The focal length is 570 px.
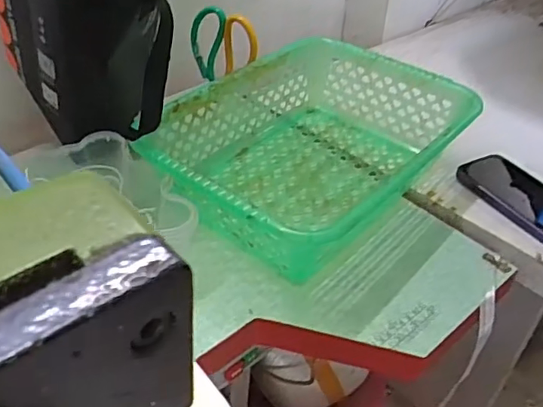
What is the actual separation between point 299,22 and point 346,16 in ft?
0.334

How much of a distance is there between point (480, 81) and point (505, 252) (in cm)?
36.3

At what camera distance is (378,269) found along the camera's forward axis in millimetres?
594

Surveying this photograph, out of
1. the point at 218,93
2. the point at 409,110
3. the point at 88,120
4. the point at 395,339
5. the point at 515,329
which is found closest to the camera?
the point at 395,339

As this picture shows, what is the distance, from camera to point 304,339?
53.6cm

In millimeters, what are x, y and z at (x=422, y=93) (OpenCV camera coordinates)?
(192, -140, 732)

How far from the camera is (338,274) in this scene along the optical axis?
58.5cm

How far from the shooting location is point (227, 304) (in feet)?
1.783

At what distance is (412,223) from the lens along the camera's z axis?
2.123 feet

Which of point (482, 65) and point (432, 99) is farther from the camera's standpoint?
point (482, 65)

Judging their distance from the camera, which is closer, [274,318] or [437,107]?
[274,318]

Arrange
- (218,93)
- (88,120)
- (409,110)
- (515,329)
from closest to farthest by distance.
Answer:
(88,120) < (218,93) < (409,110) < (515,329)

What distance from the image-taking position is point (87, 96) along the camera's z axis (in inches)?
22.54

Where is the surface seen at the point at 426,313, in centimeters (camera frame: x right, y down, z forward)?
(14.9, 10.6, 55.1)

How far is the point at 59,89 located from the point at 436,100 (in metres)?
0.452

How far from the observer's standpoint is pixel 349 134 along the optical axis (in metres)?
0.781

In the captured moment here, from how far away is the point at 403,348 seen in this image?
518mm

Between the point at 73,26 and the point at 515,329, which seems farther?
the point at 515,329

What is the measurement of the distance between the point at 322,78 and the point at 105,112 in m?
0.347

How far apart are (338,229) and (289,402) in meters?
0.676

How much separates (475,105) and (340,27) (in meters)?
0.505

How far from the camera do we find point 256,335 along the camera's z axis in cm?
54.4

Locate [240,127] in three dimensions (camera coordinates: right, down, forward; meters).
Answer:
(-0.041, -0.098, 0.733)
